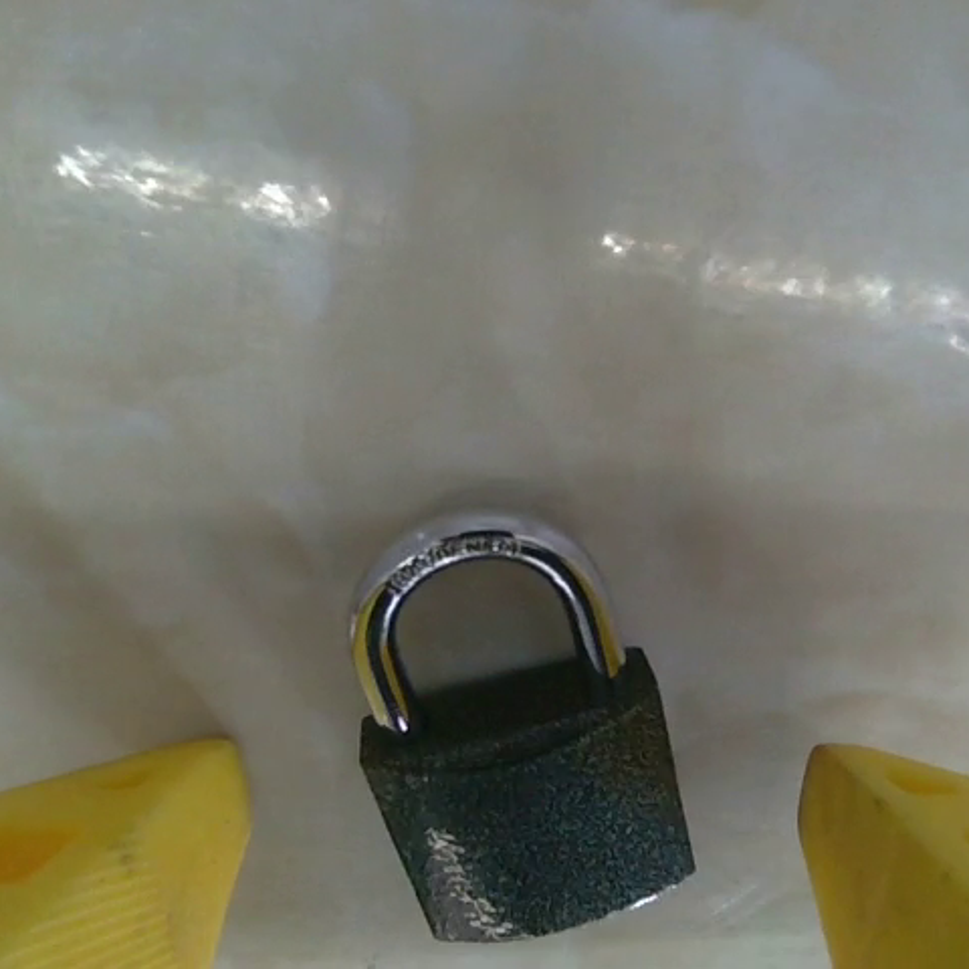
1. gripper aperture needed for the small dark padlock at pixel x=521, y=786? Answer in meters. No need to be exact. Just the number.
0.03
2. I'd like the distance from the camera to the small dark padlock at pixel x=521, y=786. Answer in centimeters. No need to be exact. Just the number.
8
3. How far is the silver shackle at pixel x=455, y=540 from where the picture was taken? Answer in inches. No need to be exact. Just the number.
3
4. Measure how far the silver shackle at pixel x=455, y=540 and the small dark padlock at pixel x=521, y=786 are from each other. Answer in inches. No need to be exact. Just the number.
1
